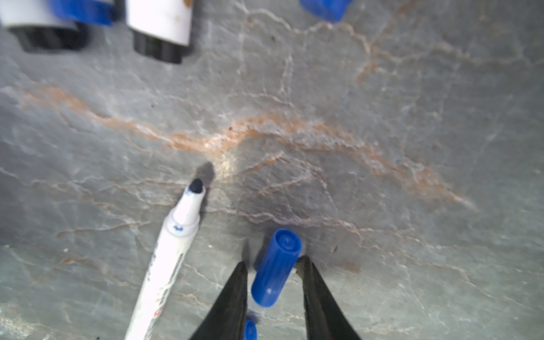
Tell me the horizontal and vertical moves to align the end effector with the stubby blue cap @ (85, 11). (in mm)
Answer:
left by 48 millimetres, up by 98 millimetres
Gripper tips nearest to the pen @ (180, 224) or the black cap @ (150, 46)?
Answer:
the pen
